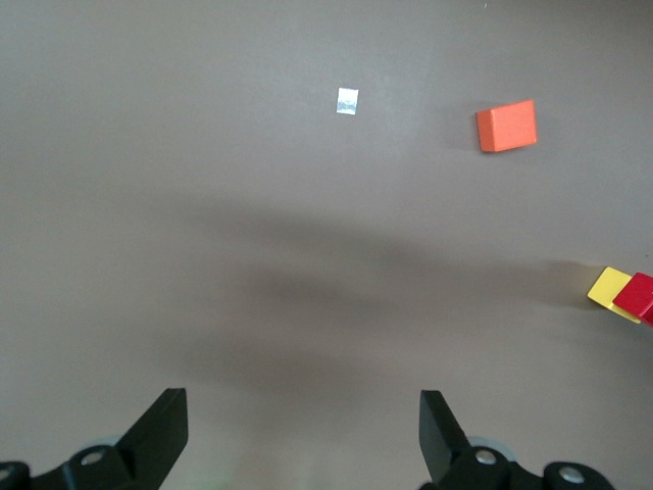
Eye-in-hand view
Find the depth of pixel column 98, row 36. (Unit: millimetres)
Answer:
Approximately 477 mm.
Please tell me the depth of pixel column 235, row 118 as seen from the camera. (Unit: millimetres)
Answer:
Approximately 500 mm.
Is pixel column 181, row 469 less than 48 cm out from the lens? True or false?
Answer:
false
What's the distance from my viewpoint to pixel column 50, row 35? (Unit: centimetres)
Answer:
Maybe 47.7 cm.
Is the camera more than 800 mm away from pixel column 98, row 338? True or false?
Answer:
false
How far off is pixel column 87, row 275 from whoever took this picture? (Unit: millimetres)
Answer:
Estimated at 554 mm.
